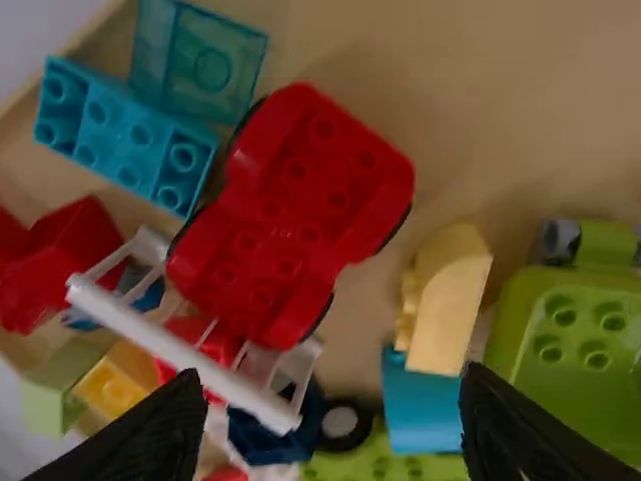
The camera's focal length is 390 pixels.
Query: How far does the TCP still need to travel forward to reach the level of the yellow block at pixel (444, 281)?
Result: 4.1 cm
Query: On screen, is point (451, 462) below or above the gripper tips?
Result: Below
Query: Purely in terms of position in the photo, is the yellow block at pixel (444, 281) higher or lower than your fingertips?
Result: Higher
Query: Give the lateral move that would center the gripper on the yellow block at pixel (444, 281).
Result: Right 3.8 cm
